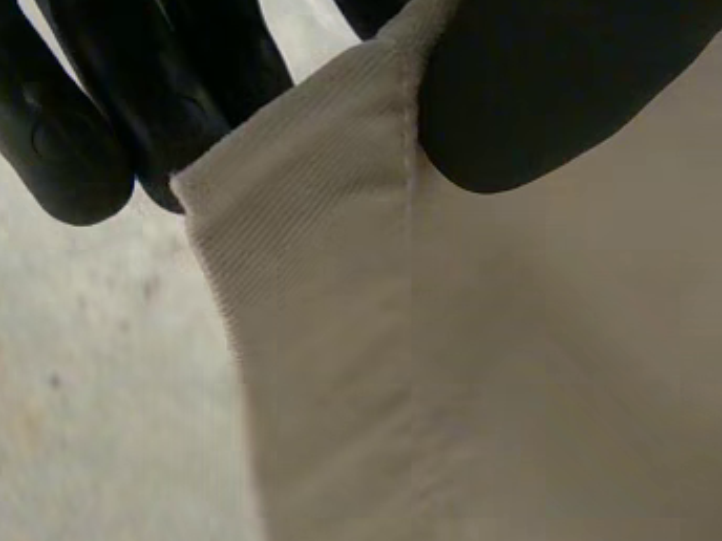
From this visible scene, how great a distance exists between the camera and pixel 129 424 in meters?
0.626

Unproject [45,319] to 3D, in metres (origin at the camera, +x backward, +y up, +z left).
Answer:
(-0.650, -0.040, 0.256)

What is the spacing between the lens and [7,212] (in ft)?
2.233

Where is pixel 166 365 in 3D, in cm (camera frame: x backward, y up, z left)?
(-64.4, -7.5, 15.3)

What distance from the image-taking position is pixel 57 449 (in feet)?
2.023

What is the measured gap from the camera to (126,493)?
608 millimetres

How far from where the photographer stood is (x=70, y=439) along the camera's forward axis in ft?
2.033

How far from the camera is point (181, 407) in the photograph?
63.3 cm

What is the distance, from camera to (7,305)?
2.142 ft

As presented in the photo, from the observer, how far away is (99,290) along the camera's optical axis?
662 mm

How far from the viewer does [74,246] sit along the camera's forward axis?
0.673 m

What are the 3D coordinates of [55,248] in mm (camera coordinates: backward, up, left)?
(-672, 18, 257)
